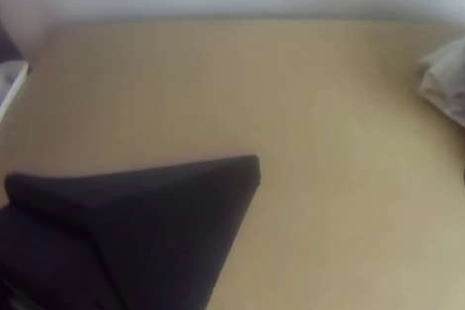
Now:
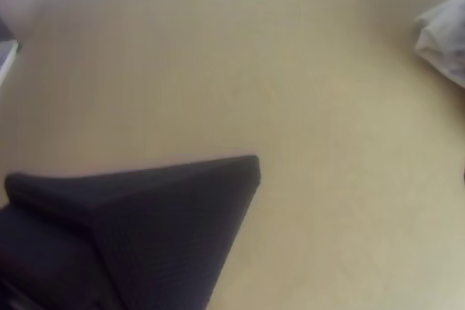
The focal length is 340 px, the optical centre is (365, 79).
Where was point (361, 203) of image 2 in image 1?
[367, 236]
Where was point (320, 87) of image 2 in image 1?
[329, 126]
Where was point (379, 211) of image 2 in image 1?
[384, 243]
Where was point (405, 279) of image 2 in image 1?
[408, 307]
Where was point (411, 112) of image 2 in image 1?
[415, 150]
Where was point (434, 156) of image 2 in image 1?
[437, 192]
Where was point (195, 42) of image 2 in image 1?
[208, 78]
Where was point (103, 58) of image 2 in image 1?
[115, 88]
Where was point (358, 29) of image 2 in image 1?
[365, 70]
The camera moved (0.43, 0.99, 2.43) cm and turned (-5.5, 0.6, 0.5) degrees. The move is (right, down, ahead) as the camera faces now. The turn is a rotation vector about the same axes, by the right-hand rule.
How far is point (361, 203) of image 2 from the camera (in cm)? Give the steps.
Same point in image 1: (367, 236)
Lens distortion: too large to triangulate
Depth ≈ 35.0 cm
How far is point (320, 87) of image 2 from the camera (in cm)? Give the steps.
Same point in image 1: (329, 126)
Lens distortion: small
Without the rotation = (329, 126) rotated by (5.5, -0.6, -0.5) degrees = (326, 93)
Disparity in x = 326 - 320 = 6 px, too small to triangulate
Depth ≈ 44.2 cm
